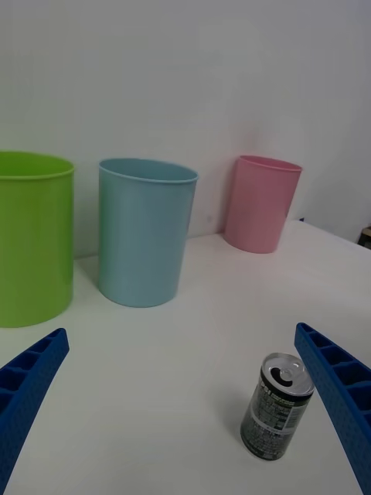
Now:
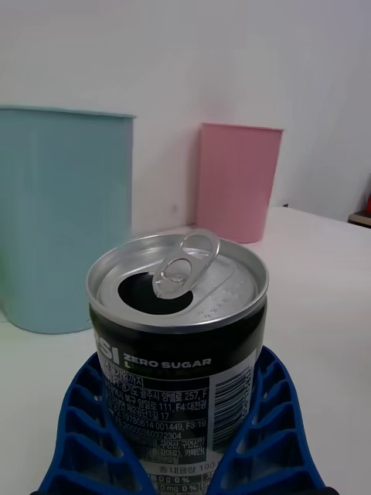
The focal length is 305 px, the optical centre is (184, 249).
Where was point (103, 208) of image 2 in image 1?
[175, 233]
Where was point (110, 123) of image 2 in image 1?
[187, 185]
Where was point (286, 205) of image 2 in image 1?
[302, 219]
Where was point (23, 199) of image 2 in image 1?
[132, 226]
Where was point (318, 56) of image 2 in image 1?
[344, 96]
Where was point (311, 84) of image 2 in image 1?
[335, 120]
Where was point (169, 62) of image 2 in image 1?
[219, 111]
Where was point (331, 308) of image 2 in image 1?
[316, 310]
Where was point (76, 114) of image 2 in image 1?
[170, 182]
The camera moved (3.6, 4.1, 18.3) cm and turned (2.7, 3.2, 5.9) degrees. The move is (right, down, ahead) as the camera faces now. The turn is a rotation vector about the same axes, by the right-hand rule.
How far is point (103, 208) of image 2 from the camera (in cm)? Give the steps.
Same point in image 1: (175, 233)
Lens distortion: small
Without the rotation = (175, 233) rotated by (-2.7, -3.2, -5.9) degrees = (157, 249)
Shift in x = 157 - 103 = 54 px
Pixels from centre = 157 - 184 = -27 px
Depth = (focal length · move right - pixels from centre · move ahead) / shift = (305 · 3.6 - (-27) · 18.3) / 54 = (1098 - (-494.1)) / 54 = 1592.1 / 54 = 29.5 cm
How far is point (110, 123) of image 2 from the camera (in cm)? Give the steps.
Same point in image 1: (187, 185)
Lens distortion: small
Without the rotation = (187, 185) rotated by (-2.7, -3.2, -5.9) degrees = (164, 201)
Shift in y = 201 - 123 = 78 px
Pixels from centre = 201 - 249 = -48 px
Depth = (focal length · move down - pixels from centre · move ahead) / shift = (305 · 4.1 - (-48) · 18.3) / 78 = (1250.5 - (-878.4)) / 78 = 2128.9 / 78 = 27.3 cm
